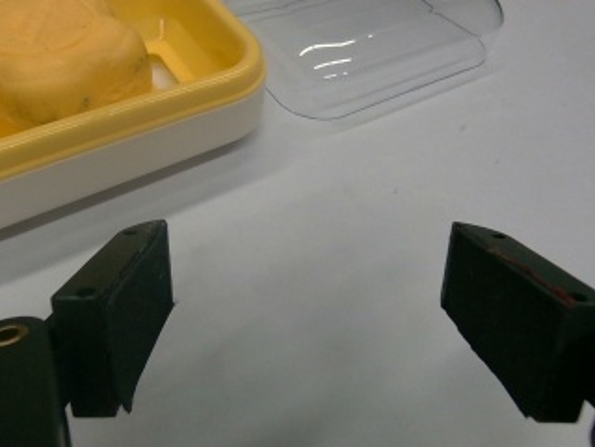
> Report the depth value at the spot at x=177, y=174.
It's roughly 15.4 centimetres from the lens.
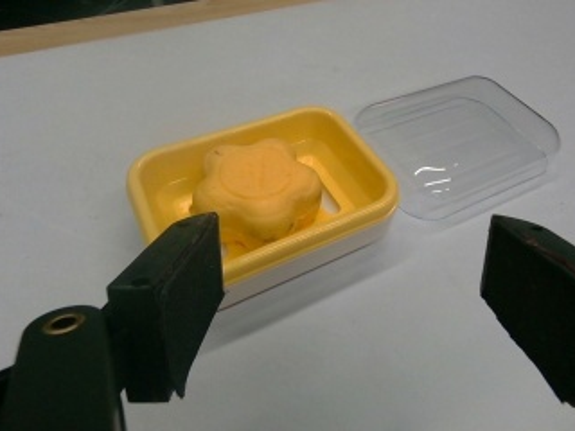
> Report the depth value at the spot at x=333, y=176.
It's roughly 24.4 centimetres from the lens.
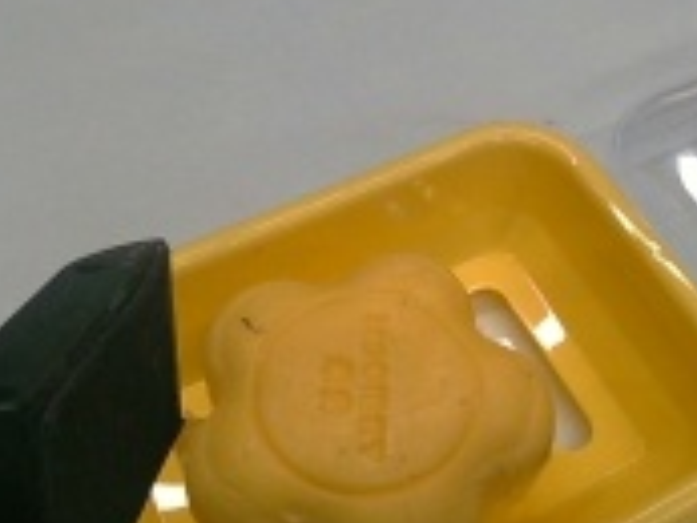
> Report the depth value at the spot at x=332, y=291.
It's roughly 16.1 centimetres from the lens.
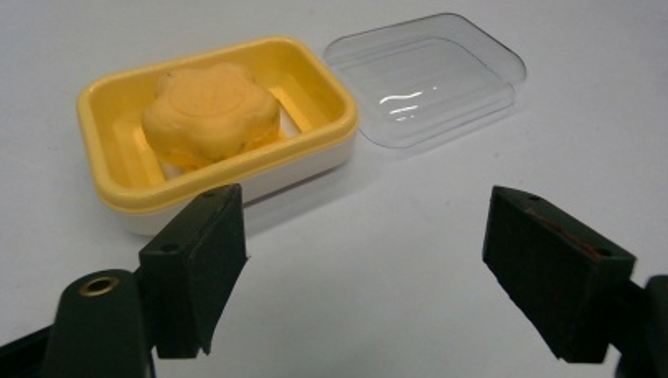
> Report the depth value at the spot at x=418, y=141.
It's roughly 22.8 centimetres from the lens.
